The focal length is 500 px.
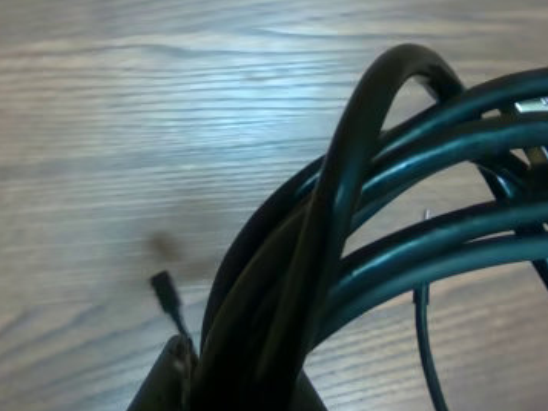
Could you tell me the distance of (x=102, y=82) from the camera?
0.989 feet

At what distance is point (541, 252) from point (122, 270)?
0.862 ft

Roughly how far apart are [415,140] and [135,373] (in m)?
0.279

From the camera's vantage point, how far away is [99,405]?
1.018ft

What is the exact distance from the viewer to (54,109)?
0.298 metres

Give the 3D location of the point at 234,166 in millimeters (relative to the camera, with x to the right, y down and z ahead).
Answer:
(-26, -25, 317)

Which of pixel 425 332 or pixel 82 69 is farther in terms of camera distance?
pixel 425 332

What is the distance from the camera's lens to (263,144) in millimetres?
319

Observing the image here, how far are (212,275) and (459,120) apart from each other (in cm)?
24.6

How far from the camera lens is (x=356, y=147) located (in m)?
0.073

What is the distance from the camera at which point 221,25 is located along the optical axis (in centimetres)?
31.2

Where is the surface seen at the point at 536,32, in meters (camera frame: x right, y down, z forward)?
(0.178, -0.118, 0.345)

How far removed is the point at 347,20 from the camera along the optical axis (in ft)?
1.064

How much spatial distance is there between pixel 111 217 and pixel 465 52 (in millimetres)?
256

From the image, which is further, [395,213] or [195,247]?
[395,213]

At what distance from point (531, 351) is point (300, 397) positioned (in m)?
0.340

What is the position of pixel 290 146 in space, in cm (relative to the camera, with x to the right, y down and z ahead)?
(1.0, -3.8, 32.2)

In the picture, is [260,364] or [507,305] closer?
[260,364]

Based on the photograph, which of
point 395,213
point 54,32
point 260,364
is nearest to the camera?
point 260,364

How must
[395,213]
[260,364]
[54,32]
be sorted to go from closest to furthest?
[260,364] → [54,32] → [395,213]

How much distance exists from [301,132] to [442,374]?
18.8cm

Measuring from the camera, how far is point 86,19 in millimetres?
298

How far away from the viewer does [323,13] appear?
12.66 inches
